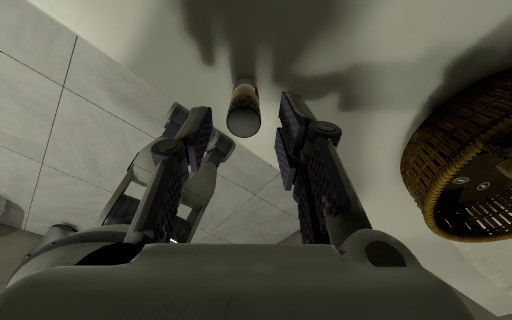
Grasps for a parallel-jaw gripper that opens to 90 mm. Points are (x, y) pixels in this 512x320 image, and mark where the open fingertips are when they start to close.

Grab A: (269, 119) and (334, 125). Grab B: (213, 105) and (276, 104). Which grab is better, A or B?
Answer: B

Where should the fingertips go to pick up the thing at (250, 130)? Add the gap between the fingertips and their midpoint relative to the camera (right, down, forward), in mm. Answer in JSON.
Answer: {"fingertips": [[216, 103], [273, 107]], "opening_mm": 46, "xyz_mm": [-9, -44, 164]}

